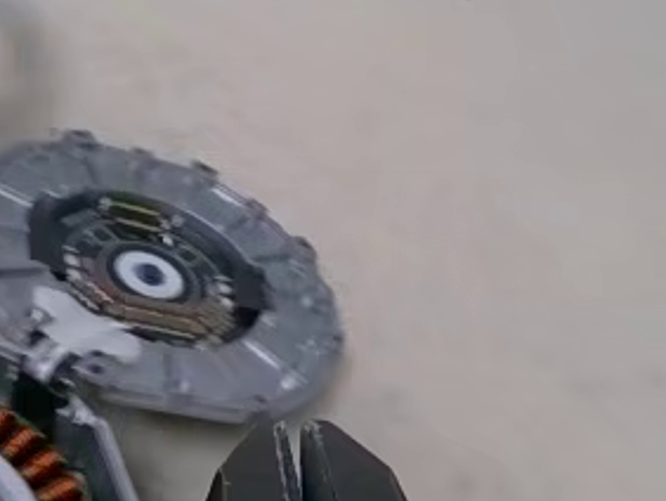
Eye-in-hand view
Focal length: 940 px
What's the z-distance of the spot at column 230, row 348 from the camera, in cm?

Its depth is about 17.3 centimeters.

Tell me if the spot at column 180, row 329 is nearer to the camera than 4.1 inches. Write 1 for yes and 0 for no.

0

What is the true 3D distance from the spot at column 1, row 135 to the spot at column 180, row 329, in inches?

About 2.7 inches, straight-line.

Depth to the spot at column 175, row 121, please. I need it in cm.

Somewhere near 23.0 centimeters.

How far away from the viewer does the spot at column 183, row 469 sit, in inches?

6.5 inches or so.

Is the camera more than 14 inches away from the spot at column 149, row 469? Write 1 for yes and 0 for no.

0

